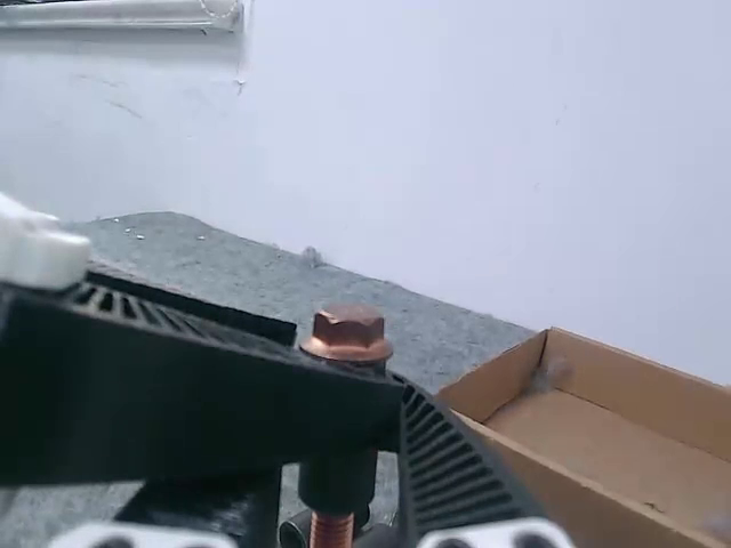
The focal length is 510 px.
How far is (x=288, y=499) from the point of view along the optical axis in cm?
22.9

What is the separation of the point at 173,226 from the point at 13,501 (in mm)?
492

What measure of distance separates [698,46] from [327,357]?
15.47 inches

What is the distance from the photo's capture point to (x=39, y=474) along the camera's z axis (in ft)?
0.210

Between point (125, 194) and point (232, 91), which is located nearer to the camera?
point (232, 91)

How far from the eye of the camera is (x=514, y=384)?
333 mm

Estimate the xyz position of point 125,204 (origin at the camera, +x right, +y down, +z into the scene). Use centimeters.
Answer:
(-37.7, -10.5, 77.4)

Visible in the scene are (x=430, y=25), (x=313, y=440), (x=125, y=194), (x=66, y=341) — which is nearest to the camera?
(x=66, y=341)

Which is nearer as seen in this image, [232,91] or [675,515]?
[675,515]

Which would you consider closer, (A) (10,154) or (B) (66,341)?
(B) (66,341)

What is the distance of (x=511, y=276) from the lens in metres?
0.474

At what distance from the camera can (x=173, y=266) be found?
0.524 meters

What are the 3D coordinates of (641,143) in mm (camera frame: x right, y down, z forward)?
(203, -101, 397)

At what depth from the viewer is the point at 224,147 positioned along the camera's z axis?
2.093 ft

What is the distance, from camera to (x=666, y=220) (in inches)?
15.67

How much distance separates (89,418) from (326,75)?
522 millimetres

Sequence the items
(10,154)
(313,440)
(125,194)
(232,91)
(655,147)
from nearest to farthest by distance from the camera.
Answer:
(313,440), (655,147), (232,91), (125,194), (10,154)

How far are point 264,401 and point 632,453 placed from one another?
0.916 feet

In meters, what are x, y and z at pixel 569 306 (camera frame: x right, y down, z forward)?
(0.168, 0.028, 0.450)

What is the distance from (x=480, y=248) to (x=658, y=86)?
190mm

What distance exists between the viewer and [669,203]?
395 mm

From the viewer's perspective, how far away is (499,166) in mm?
459

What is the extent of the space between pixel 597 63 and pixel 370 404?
0.391 m
